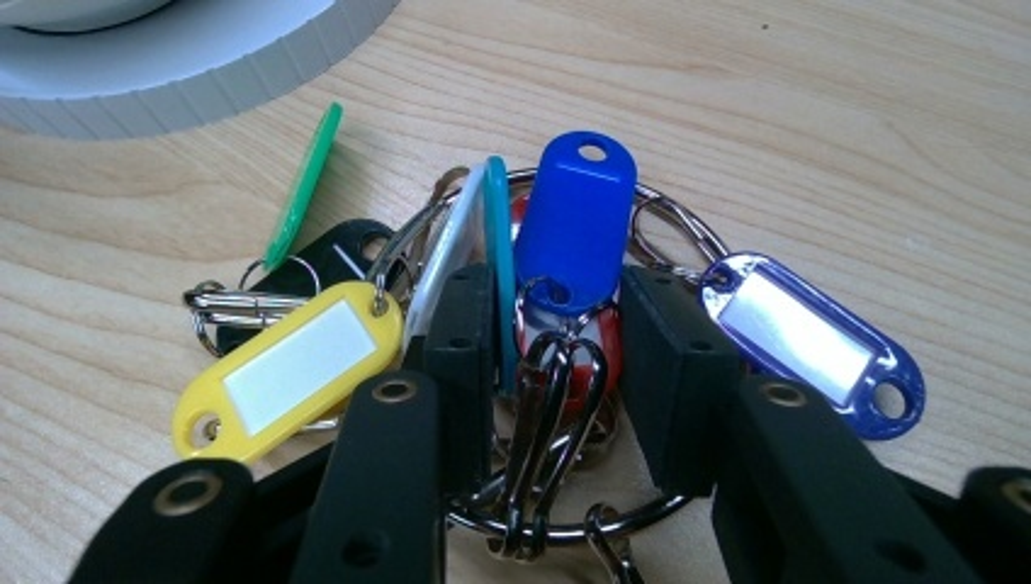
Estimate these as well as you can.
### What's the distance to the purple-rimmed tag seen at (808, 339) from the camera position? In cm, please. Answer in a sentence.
The camera is separated from the purple-rimmed tag seen at (808, 339) by 10.5 cm.

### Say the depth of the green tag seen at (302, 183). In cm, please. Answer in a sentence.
From the viewpoint of this photo, the green tag seen at (302, 183) is 12.9 cm away.

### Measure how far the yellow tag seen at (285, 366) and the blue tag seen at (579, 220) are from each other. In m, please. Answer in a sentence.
The distance separating the yellow tag seen at (285, 366) and the blue tag seen at (579, 220) is roughly 0.058 m.

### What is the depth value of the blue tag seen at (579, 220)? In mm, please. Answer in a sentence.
The blue tag seen at (579, 220) sits 94 mm from the camera.

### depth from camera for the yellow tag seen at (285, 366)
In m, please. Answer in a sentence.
Along the camera's viewing axis, the yellow tag seen at (285, 366) is 0.093 m out.

